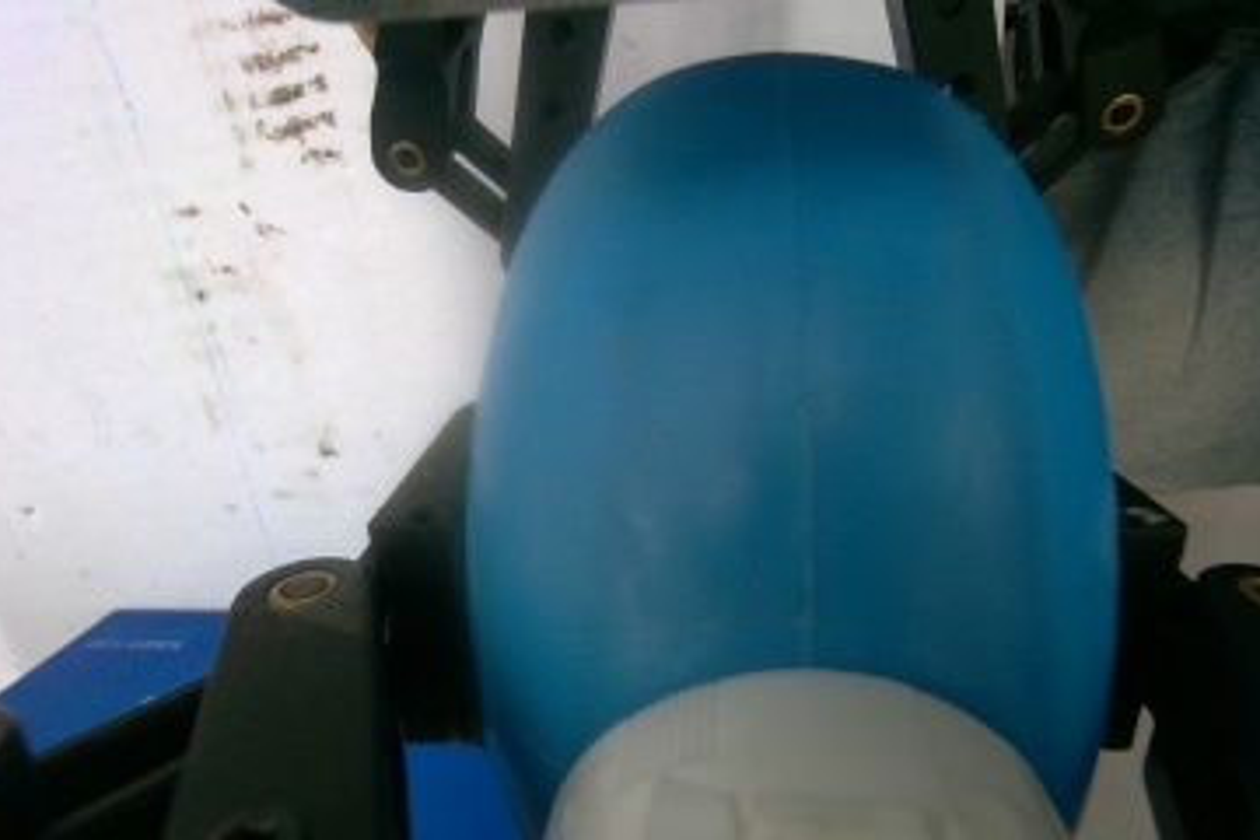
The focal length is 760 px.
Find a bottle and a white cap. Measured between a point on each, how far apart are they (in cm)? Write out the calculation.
Bottle: pixel (789, 404), depth: about 6.6 cm
White cap: pixel (810, 771), depth: about 5.4 cm
Gap across the image: about 2.6 cm
Depth gap = 6.6 - 5.4 = 1.2 cm
Straight-line distance = sqrt(gap across the image^2 + depth gap^2) = sqrt(2.6^2 + 1.2^2) = 2.9 cm
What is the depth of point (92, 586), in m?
0.354
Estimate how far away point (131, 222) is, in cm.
28.5
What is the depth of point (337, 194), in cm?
27.3
